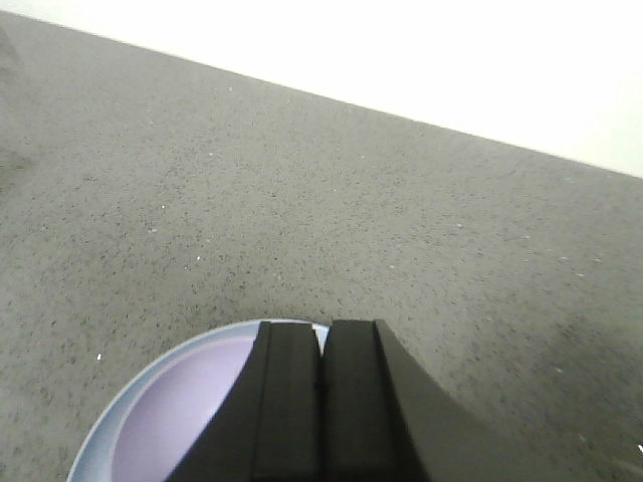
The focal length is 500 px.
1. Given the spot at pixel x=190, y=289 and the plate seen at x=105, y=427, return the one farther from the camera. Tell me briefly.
It's the spot at pixel x=190, y=289.
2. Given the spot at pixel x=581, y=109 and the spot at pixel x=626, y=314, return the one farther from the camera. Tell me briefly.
It's the spot at pixel x=581, y=109.
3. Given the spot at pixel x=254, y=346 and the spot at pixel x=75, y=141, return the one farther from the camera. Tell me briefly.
It's the spot at pixel x=75, y=141.
